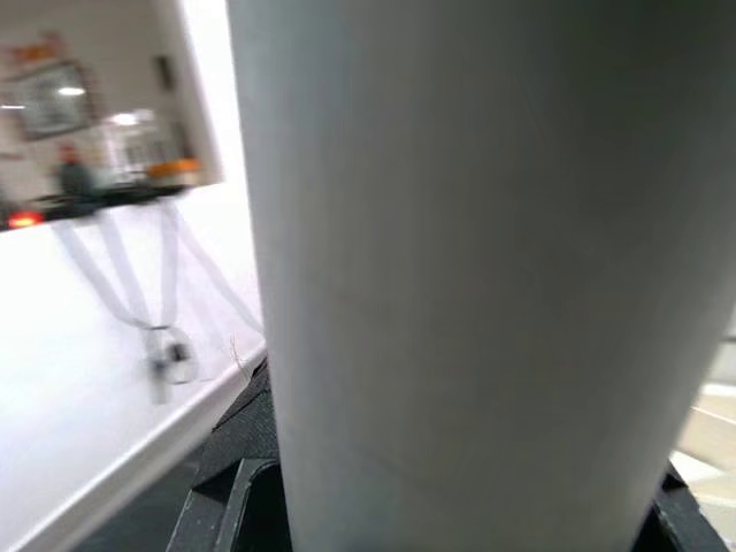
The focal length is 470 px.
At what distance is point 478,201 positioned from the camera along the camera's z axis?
0.149ft

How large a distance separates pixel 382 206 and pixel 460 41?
0.66 inches

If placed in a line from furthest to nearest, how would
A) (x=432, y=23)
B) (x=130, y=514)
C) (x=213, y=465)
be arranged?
(x=130, y=514) → (x=213, y=465) → (x=432, y=23)

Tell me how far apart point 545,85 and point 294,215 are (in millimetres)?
28

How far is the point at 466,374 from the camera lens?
0.166ft

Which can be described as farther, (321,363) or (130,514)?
(130,514)

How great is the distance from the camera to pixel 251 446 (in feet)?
0.229

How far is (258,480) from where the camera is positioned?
0.066 m

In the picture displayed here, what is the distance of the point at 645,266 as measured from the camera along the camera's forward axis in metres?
0.047

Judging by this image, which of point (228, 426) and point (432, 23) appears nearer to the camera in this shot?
point (432, 23)

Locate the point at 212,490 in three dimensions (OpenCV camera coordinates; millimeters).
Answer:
(-22, 31, 66)

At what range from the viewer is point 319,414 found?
0.189ft

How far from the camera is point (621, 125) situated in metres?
0.044

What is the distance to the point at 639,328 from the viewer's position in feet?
0.162

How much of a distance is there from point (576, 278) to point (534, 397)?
0.014m

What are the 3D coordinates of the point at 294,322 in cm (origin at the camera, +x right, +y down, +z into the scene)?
(-0.9, 0.6, 5.6)

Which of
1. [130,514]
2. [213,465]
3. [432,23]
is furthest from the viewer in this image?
[130,514]

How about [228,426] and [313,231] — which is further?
[228,426]

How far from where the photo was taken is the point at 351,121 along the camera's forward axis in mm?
47

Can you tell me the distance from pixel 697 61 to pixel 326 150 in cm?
3.6

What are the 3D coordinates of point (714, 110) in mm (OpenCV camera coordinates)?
(33, -16, 45)

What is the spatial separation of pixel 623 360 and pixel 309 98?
4.3 cm

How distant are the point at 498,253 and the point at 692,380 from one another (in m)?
0.030
